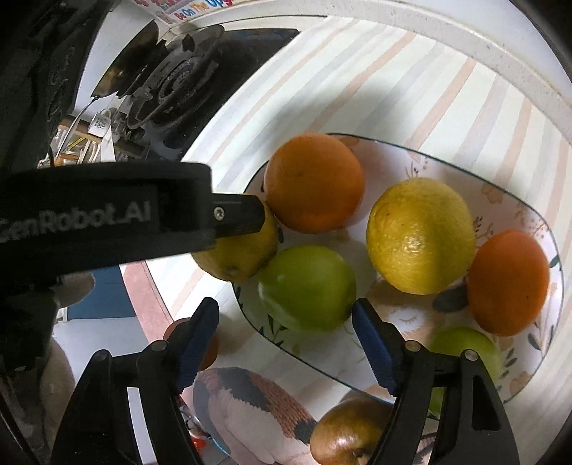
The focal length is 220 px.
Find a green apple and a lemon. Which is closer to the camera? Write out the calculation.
Green apple: pixel (306, 286), depth ≈ 11.0 cm
Lemon: pixel (420, 236), depth ≈ 8.3 cm
Depths: 8.3 < 11.0
Closer to the camera: lemon
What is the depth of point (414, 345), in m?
0.069
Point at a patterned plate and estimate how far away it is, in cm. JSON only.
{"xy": [336, 354], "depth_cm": 13.5}
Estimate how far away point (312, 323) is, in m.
0.110
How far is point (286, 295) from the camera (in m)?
0.112
